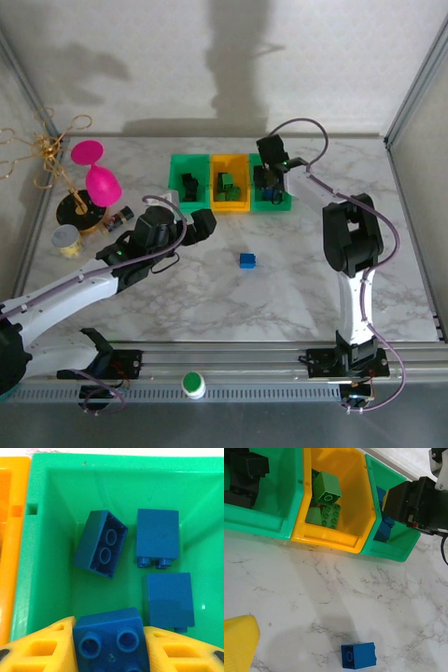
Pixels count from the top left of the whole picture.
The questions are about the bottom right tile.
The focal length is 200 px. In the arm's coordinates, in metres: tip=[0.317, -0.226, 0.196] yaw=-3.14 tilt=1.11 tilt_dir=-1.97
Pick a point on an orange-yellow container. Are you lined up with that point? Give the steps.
Orange-yellow container: pixel (344, 542)
Spot straight below the gripper: (260, 644)
Gap right in the picture: about 0.084 m
Gap up in the picture: about 0.153 m
Picture right, in the arm's axes = (cos(yaw), sin(yaw)) = (cos(-3.14), sin(-3.14)) = (-1.000, -0.002)
Picture up, in the arm's axes = (-sin(yaw), cos(yaw)) = (0.002, -1.000)
Move = gap right * picture right + gap up * picture up = 0.084 * (-1.000, -0.002) + 0.153 * (0.002, -1.000) = (-0.084, -0.153) m
New position = tip + move = (0.317, -0.226) + (-0.084, -0.153) = (0.233, -0.379) m
Distance to move = sqrt((-0.084)^2 + (-0.153)^2) = 0.175 m
Lined up (within 0.02 m)? 0.175 >= 0.02, so no
